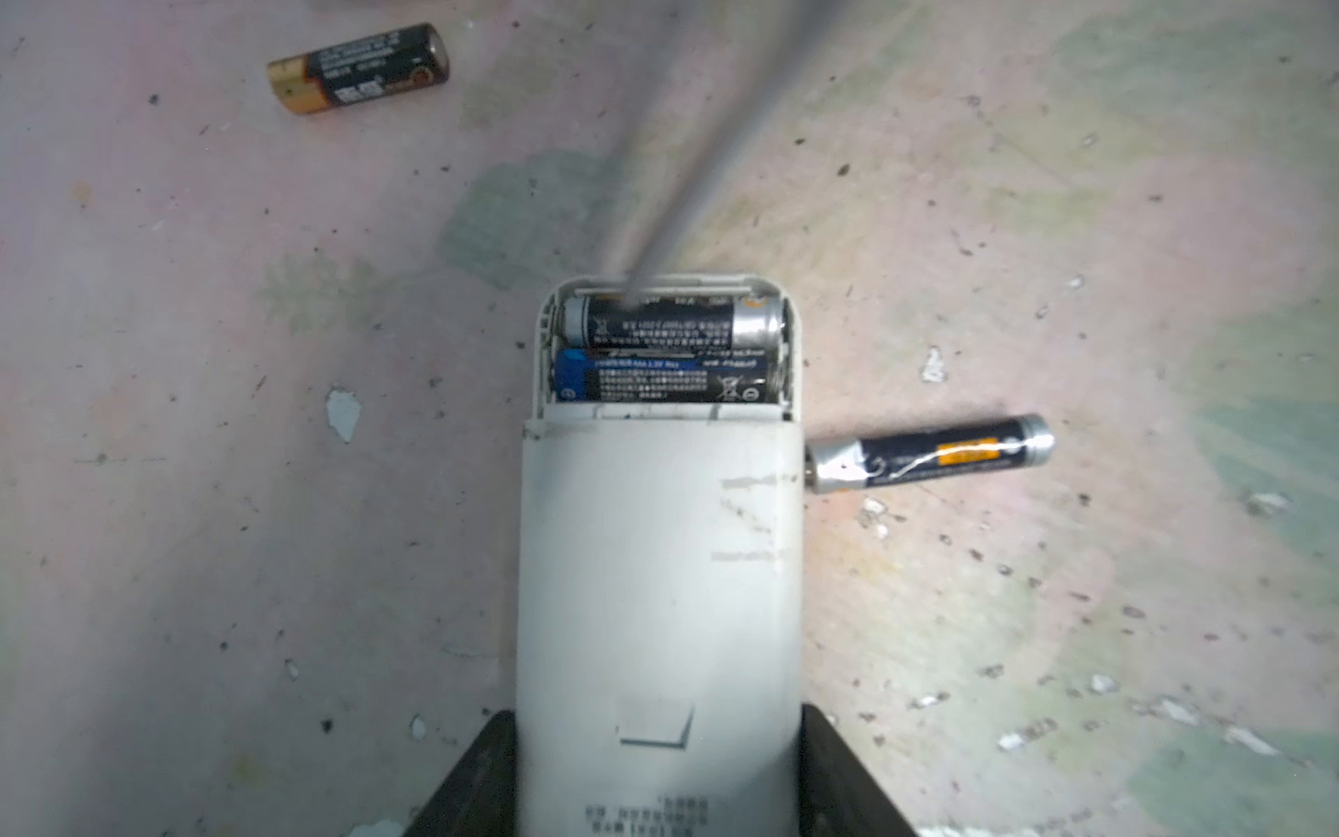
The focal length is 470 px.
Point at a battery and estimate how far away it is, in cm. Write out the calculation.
Pixel: (392, 62)
Opposite edges: (274, 90), (444, 50)
Size in pixels = √((444 − 274)² + (90 − 50)²) = 175 px
Real size ≈ 4.4 cm
Distance = focal length × real size / size in pixels = 470 × 4.4 / 175 = 11.8 cm
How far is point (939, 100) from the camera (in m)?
0.101
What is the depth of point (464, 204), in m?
0.117
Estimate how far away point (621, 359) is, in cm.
9.4
